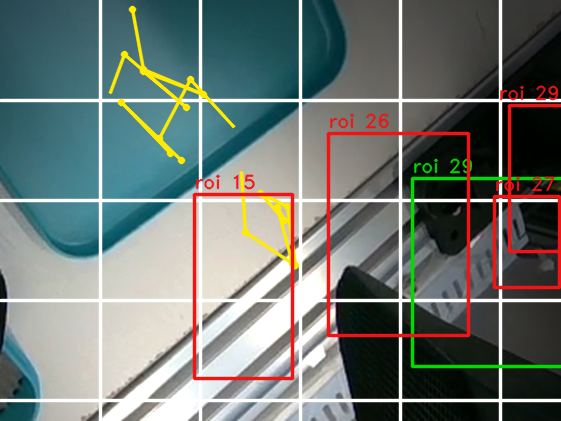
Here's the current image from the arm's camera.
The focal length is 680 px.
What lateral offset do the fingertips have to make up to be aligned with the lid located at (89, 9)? Left: 3.7cm.
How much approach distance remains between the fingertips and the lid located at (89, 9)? 17.5cm.
